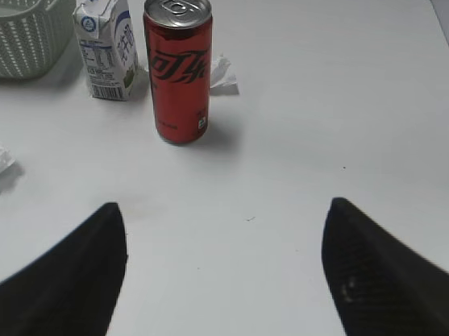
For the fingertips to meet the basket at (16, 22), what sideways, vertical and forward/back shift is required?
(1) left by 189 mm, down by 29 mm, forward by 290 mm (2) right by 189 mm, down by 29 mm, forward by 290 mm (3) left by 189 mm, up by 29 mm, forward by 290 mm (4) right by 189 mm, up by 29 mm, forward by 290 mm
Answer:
(3) left by 189 mm, up by 29 mm, forward by 290 mm
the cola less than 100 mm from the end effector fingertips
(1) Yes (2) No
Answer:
(2) No
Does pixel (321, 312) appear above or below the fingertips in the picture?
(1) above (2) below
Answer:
(2) below
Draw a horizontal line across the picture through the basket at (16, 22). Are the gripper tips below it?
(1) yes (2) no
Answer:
(1) yes
